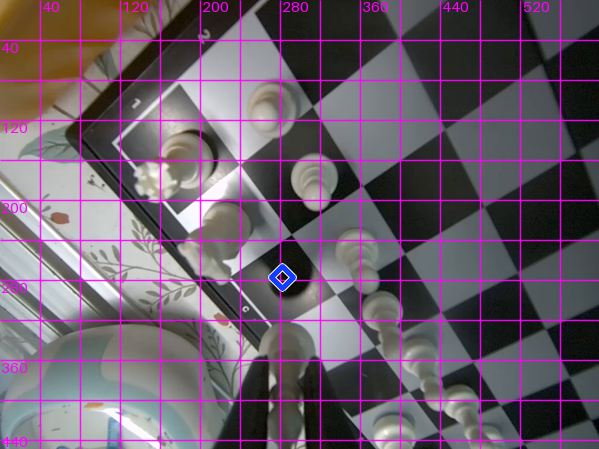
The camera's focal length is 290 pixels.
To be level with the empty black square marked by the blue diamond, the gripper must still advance 0.033 m.
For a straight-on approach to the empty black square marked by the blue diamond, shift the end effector 0.001 m to the left and 0.009 m up.
